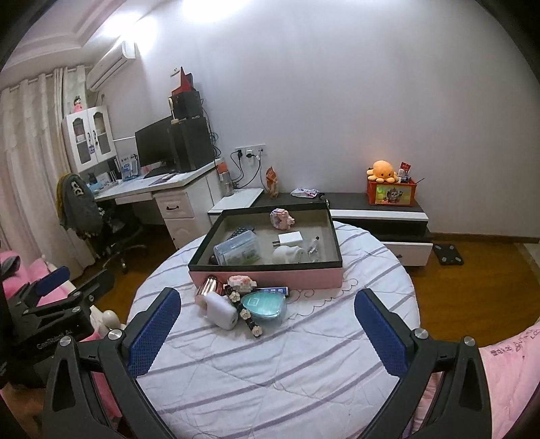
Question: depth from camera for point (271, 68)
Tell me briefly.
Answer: Somewhere near 112.1 cm.

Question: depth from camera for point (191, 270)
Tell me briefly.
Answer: Somewhere near 37.7 cm.

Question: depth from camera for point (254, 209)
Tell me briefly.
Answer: Somewhere near 55.2 cm.

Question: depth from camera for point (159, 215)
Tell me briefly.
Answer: Somewhere near 218.5 cm.

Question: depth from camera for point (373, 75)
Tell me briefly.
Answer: Somewhere near 94.9 cm.

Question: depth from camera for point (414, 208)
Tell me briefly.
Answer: Somewhere near 110.5 cm.

